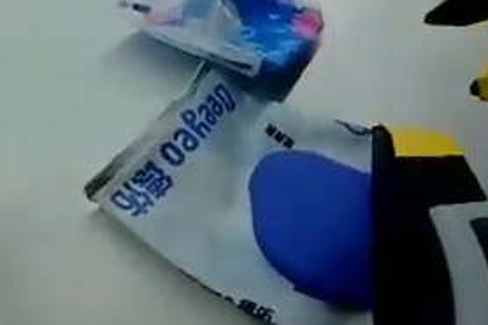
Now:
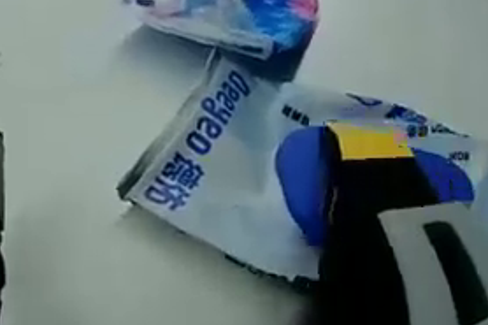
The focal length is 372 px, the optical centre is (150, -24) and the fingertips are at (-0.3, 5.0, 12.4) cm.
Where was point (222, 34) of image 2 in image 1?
[212, 47]
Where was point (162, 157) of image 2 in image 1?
[134, 163]
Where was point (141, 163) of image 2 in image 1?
[112, 166]
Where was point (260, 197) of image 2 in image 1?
[226, 215]
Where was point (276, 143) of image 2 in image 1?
[253, 162]
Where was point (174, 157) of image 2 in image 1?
[146, 165]
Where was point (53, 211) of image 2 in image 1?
[24, 202]
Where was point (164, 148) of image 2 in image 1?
[137, 155]
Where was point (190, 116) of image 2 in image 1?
[168, 126]
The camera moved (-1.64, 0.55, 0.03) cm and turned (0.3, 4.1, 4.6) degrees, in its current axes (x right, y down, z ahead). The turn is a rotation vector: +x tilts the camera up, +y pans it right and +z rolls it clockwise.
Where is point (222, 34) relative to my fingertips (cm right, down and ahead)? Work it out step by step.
In image 1: (212, 47)
Lens distortion: small
Without the rotation = (212, 47) rotated by (-0.3, -4.1, -4.6) degrees = (190, 44)
Shift in x = 190 - 222 = -32 px
Pixels from centre = 190 - 150 = 40 px
Depth = (focal length × move right - pixels from centre × move ahead) / shift = (372 × (-1.64) - 40 × 0.03) / (-32) = (-610.08 - 1.2) / (-32) = -611.28 / (-32) = 19.1 cm
Right of the camera = (x - centre x) × depth / focal length = (222 - 150) × 19.1 / 372 = 3.7 cm
Down from the camera = (y - centre y) × depth / focal length = (34 - (-24)) × 19.1 / 372 = 3.0 cm
Offset = (right, down, depth) - fingertips = (3.7, 3.0, 19.1) - (-0.3, 5.0, 12.4) = (4.0, -2.0, 6.7) cm
If I closed now, would that point be between the fingertips? no
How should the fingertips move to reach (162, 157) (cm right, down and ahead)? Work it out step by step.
In image 1: (134, 163)
Lens distortion: large, but it has little effect on this depth
Without the rotation = (134, 163) rotated by (-0.3, -4.1, -4.6) degrees = (122, 168)
Shift in x = 122 - 162 = -40 px
Pixels from centre = 122 - 150 = -28 px
Depth = (focal length × move right - pixels from centre × move ahead) / shift = (372 × (-1.64) - (-28) × 0.03) / (-40) = (-610.08 - (-0.84)) / (-40) = -609.24 / (-40) = 15.2 cm
Right of the camera ≈ 0.5 cm
Down from the camera ≈ 8.1 cm
Offset = (right, down, depth) - fingertips = (0.5, 8.1, 15.2) - (-0.3, 5.0, 12.4) = (0.8, 3.1, 2.8) cm
If I closed now, would that point be between the fingertips? no
